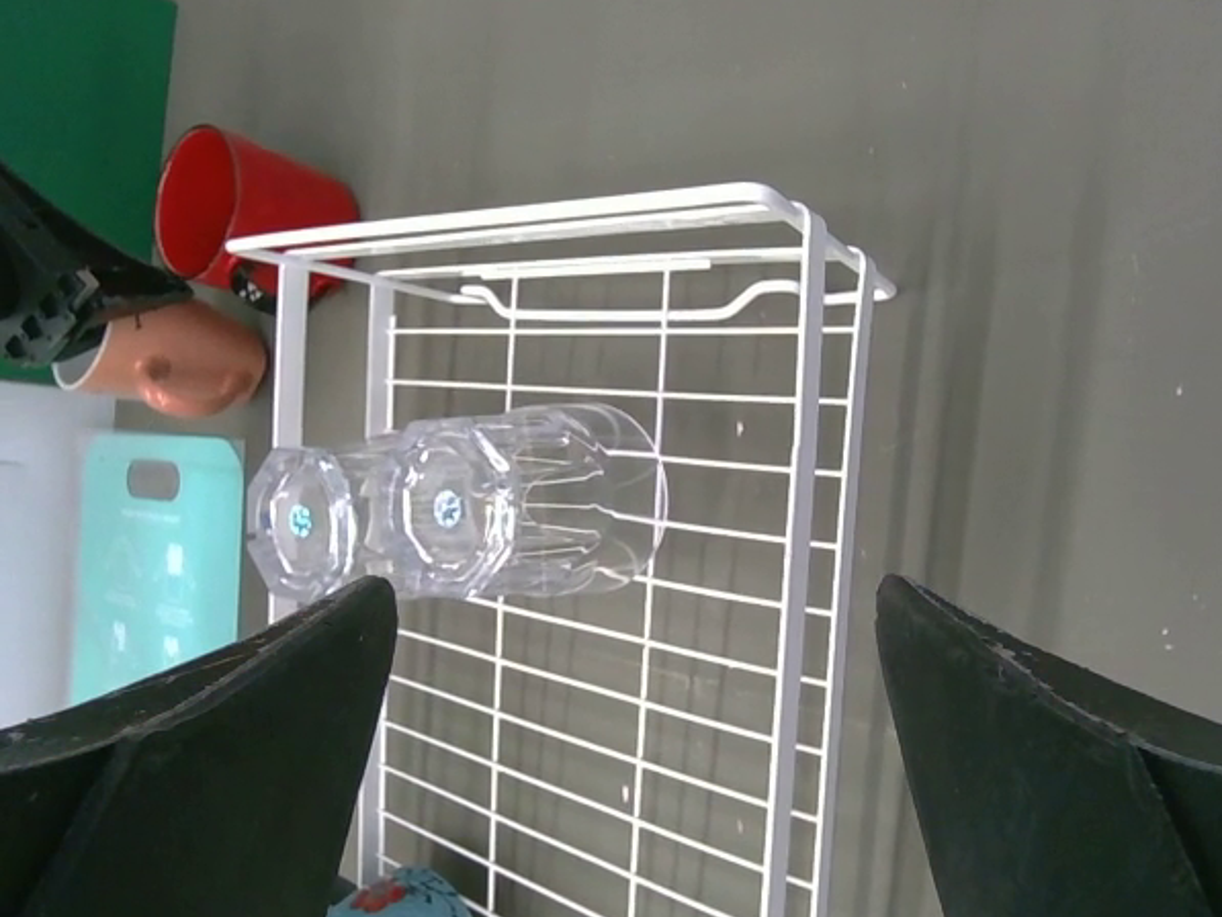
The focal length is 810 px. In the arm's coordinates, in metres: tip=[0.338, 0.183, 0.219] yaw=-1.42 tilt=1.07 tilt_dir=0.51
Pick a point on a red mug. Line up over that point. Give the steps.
Red mug: at (267, 195)
Where the gripper would land: (911, 575)
Error right in the image ≈ -0.330 m
Error up in the image ≈ 0.205 m
Image right, in the arm's axes = (cos(yaw), sin(yaw)) = (cos(-1.42), sin(-1.42)) = (0.150, -0.989)
Image up, in the arm's axes = (-sin(yaw), cos(yaw)) = (0.989, 0.150)
Move = error right × image right + error up × image up = -0.330 × (0.150, -0.989) + 0.205 × (0.989, 0.150) = (0.153, 0.357) m
New position = tip + move = (0.338, 0.183) + (0.153, 0.357) = (0.491, 0.540) m
Length of the move = √(0.153² + 0.357²) = 0.388 m
Lined up before the move (within 0.02 m)? 0.388 ≥ 0.02, so no
